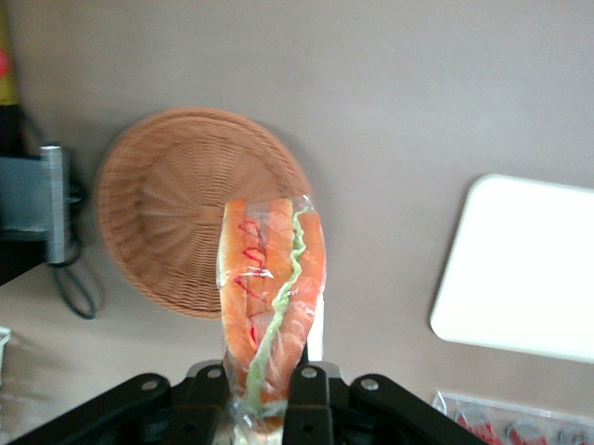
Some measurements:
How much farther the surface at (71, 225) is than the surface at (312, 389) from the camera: 43.1 cm.
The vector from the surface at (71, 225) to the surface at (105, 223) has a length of 9.1 cm.
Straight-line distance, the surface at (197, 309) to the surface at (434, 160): 40.1 cm.
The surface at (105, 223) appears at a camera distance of 49.0 cm.
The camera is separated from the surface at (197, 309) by 52.8 cm.
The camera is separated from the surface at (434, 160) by 50.0 cm.
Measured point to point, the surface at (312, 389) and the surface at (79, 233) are 55.9 cm apart.
